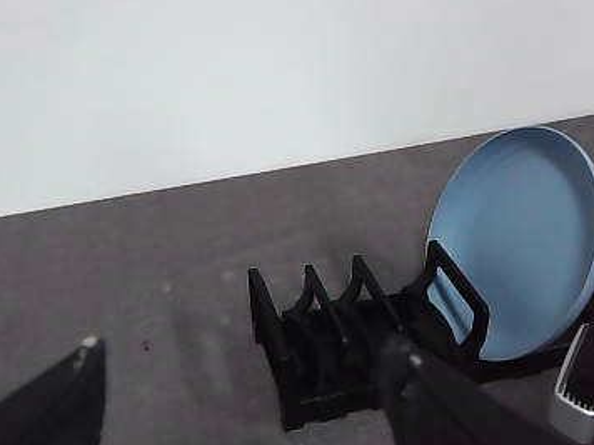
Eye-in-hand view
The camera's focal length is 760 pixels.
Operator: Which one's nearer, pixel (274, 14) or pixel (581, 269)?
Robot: pixel (581, 269)
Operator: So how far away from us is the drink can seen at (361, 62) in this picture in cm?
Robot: No drink can in view, so I can't say.
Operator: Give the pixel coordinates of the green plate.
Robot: I can't see the green plate here.
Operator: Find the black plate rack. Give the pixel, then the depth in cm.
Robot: (344, 350), 66.2 centimeters
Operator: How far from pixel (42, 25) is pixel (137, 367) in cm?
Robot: 39.4 centimeters
